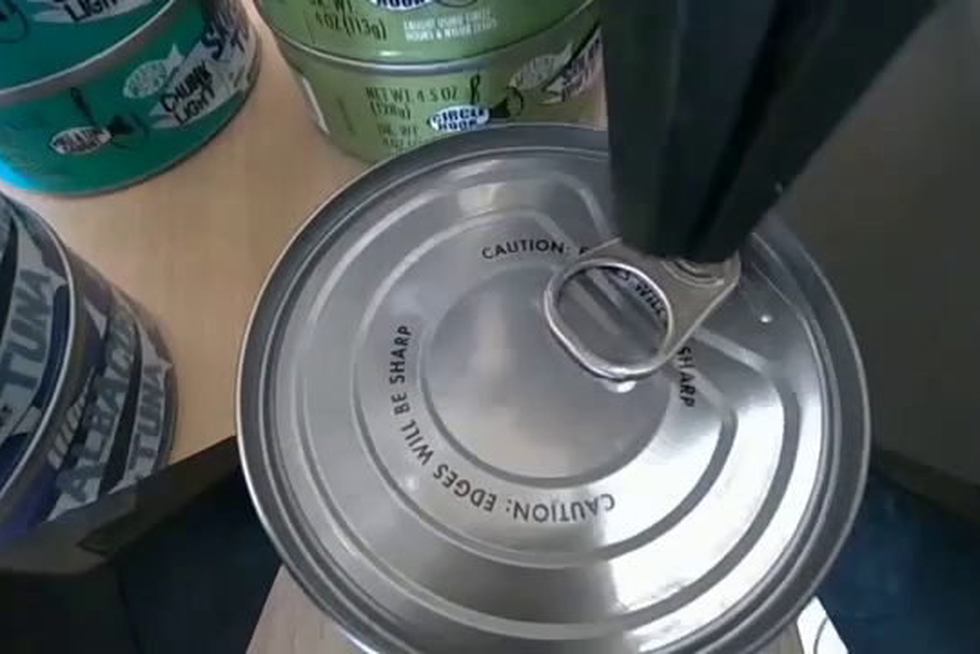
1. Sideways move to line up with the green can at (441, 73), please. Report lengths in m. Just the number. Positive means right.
-0.018
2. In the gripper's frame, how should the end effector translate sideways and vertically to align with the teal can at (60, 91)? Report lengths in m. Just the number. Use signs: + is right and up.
[-0.101, +0.061]
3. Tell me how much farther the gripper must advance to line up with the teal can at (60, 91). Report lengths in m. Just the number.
0.038
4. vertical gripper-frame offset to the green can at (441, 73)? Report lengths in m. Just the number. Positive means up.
+0.064
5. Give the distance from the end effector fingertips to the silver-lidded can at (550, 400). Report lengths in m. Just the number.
0.033
